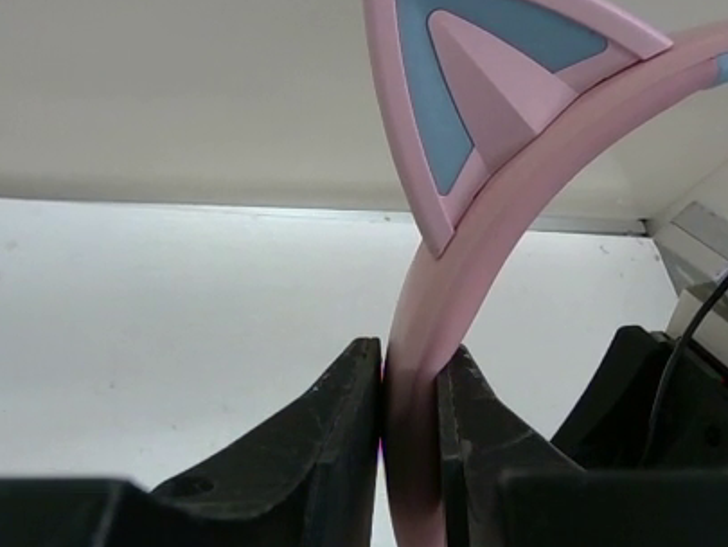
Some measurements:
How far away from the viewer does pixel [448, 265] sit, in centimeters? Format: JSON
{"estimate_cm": 12.5}

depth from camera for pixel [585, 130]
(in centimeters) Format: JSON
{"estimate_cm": 11.6}

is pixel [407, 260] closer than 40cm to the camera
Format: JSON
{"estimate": false}

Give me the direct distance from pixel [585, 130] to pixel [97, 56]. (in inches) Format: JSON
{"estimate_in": 19.3}

